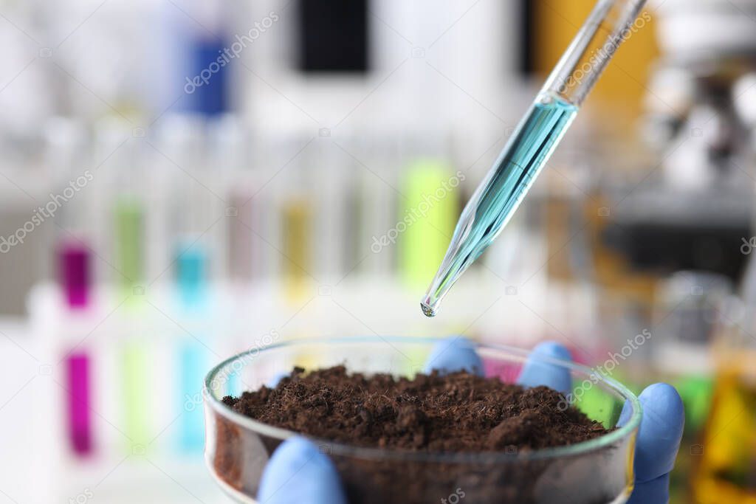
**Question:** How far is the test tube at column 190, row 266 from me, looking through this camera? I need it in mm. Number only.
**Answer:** 476

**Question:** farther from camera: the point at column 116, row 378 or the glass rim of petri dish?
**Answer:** point at column 116, row 378

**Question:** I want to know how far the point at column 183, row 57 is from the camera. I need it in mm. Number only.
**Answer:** 627

